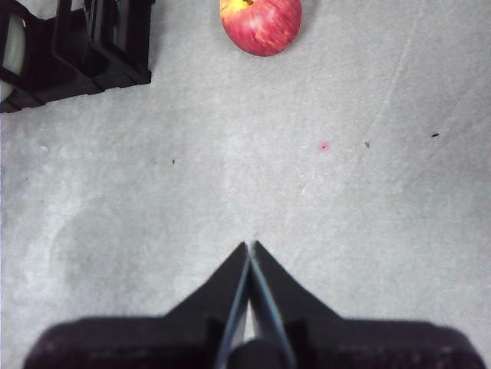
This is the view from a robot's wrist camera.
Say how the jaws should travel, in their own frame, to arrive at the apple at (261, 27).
right by 10 millimetres, up by 90 millimetres, forward by 216 millimetres

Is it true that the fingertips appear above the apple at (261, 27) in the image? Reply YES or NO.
NO

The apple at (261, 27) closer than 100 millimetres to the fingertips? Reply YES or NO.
NO

